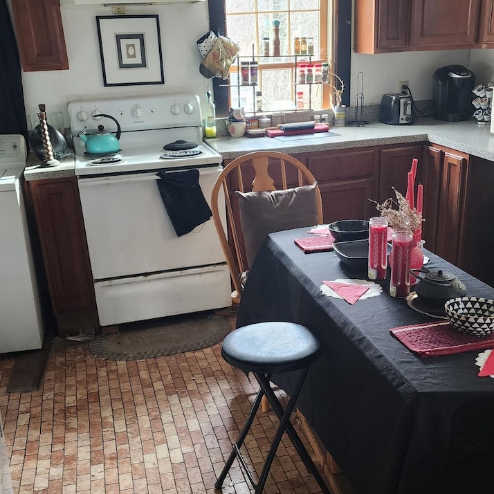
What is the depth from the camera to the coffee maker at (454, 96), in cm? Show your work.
Edges: (454, 64), (454, 121)
Actual span parallel to the image plane ≈ 36.9 cm
Span in pixels = 121 - 64 = 57 px
Focal length ≈ 650 px
Distance = focal length · actual span / span in pixels = 650 · 36.9 / 57 = 420.8 cm
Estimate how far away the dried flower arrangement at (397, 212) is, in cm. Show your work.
Edges: (371, 201), (420, 227)
Actual span parallel to the image plane ≈ 16.9 cm
Span in pixels = √((420 - 371)² + (227 - 201)²) = 55 px
Distance = focal length · actual span / span in pixels = 650 · 16.9 / 55 = 199.7 cm
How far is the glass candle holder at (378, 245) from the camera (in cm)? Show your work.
Edges: (379, 216), (377, 281)
Actual span parallel to the image plane ≈ 21.6 cm
Span in pixels = √((379 - 377)² + (281 - 216)²) = 65 px
Distance = focal length · actual span / span in pixels = 650 · 21.6 / 65 = 216.0 cm
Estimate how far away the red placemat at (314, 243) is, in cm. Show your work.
Edges: (294, 243), (333, 240)
Actual span parallel to the image plane ≈ 15.3 cm
Span in pixels = √((333 - 294)² + (243 - 240)²) = 39 px
Distance = focal length · actual span / span in pixels = 650 · 15.3 / 39 = 255.0 cm
